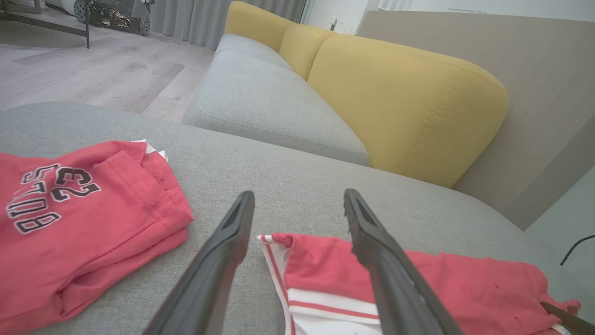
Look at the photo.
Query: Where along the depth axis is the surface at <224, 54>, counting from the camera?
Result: 119 cm.
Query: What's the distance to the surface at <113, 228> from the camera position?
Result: 16 cm.
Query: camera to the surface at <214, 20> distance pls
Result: 297 cm.
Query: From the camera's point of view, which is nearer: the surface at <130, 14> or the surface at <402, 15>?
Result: The surface at <402, 15>.
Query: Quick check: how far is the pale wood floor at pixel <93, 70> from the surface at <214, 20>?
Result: 222 cm.
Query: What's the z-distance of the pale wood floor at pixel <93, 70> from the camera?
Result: 130 cm.
